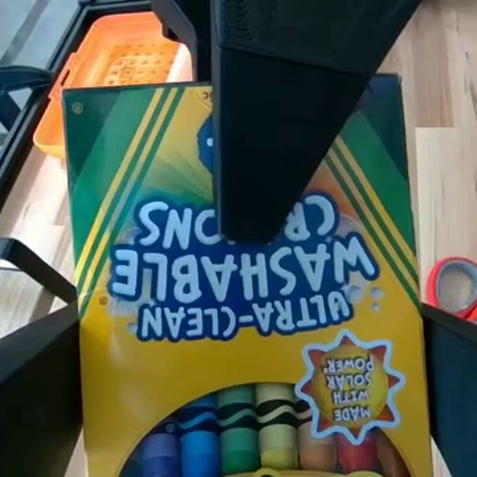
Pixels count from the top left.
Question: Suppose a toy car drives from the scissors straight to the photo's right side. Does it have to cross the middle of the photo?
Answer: no

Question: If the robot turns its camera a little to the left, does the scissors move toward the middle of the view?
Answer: no

